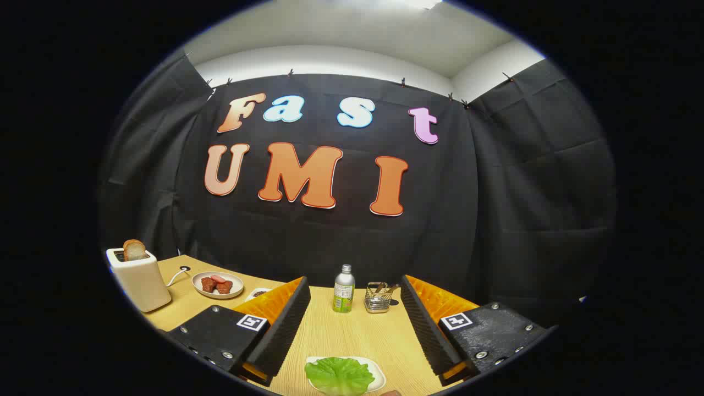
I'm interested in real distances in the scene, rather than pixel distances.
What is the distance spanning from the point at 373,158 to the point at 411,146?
0.732ft

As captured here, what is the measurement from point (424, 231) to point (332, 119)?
0.798 metres

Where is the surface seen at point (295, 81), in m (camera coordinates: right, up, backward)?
(-0.389, 0.899, -0.827)

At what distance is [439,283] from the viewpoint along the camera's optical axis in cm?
80.3

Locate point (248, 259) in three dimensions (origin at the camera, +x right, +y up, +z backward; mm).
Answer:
(-545, -309, -749)

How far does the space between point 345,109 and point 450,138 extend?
630mm

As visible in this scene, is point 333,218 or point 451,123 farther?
point 451,123

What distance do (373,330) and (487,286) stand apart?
2.238 feet

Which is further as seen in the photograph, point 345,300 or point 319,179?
point 319,179

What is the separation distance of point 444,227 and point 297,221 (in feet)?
2.344

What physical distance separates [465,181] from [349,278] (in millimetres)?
821

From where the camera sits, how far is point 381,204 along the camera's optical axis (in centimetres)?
82.6

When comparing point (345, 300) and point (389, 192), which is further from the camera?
point (389, 192)

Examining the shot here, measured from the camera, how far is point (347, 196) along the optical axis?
0.811 metres

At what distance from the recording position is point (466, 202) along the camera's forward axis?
85.0 centimetres

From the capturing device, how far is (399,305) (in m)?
0.517

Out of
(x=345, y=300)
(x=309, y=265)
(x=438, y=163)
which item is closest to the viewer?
(x=345, y=300)

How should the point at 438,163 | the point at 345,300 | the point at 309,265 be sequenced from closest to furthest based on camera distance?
the point at 345,300 < the point at 309,265 < the point at 438,163

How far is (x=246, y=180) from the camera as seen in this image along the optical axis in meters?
0.770

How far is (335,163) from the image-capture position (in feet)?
2.667

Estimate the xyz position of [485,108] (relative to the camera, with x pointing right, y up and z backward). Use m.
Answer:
(0.815, 0.710, -0.760)

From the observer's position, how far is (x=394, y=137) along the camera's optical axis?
2.825 ft

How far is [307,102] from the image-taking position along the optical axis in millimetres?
824
